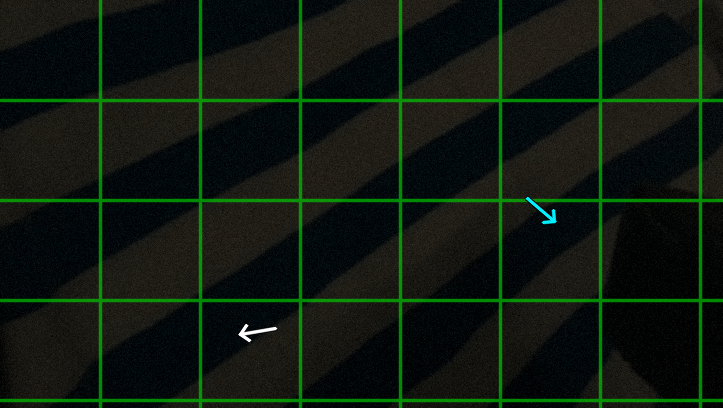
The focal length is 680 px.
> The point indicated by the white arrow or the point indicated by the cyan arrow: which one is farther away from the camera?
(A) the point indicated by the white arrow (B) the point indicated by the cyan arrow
B
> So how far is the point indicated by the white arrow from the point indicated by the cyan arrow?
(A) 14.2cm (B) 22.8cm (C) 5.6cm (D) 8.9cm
C
